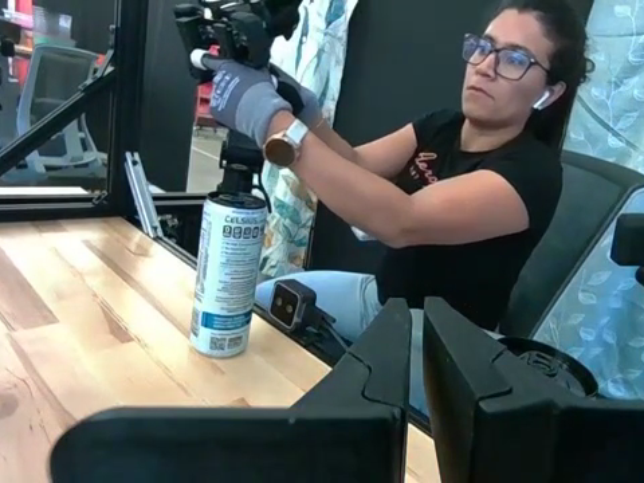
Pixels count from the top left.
How much more forward travel do the fingers need to be level with the can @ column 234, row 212?
Answer: 28.3 cm.
To center the gripper on the can, go left or right?
Answer: Left.
